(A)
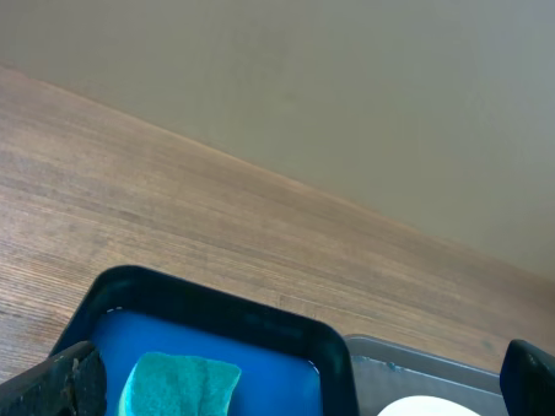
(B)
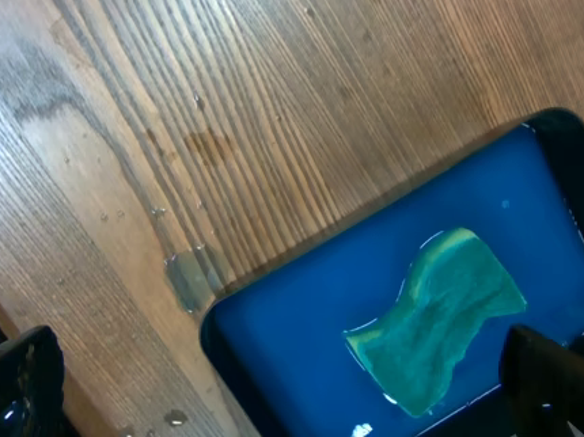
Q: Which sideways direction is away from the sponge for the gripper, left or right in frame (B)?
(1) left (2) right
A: 1
